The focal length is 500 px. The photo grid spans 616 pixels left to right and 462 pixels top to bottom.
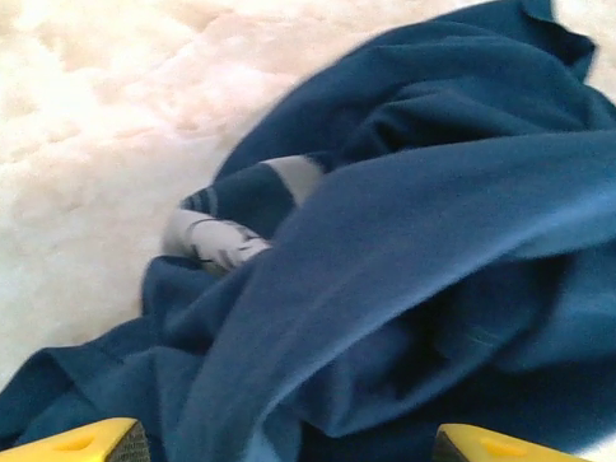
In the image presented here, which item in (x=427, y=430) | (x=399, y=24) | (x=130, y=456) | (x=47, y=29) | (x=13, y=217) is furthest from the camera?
(x=399, y=24)

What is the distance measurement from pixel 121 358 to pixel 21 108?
0.168 meters

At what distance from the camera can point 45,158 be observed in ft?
0.935

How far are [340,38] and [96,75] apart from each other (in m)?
0.171

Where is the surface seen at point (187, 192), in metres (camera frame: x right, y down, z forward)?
(-0.072, -0.023, 0.299)

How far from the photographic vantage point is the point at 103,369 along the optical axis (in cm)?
22.5

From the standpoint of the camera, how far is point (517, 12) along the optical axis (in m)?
0.404

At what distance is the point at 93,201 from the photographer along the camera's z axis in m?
0.283

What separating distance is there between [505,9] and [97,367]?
387 mm

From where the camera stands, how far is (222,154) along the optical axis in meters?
0.314

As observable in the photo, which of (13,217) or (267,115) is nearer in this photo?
(13,217)

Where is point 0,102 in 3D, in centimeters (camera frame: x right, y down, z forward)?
(-18.2, -7.6, 29.1)

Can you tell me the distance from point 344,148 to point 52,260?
0.179 m

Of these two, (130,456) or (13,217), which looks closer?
(130,456)

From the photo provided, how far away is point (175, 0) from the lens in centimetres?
34.7

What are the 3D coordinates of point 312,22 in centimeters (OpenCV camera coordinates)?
(0.3, -14.9, 36.9)

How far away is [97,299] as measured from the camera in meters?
0.264

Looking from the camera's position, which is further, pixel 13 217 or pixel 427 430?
pixel 13 217

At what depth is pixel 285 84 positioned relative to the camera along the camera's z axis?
0.344m

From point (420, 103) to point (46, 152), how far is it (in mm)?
218

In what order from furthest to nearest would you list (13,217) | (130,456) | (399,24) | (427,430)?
(399,24) → (13,217) → (427,430) → (130,456)

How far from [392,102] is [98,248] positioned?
188 millimetres

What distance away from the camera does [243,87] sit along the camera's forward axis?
0.335 m
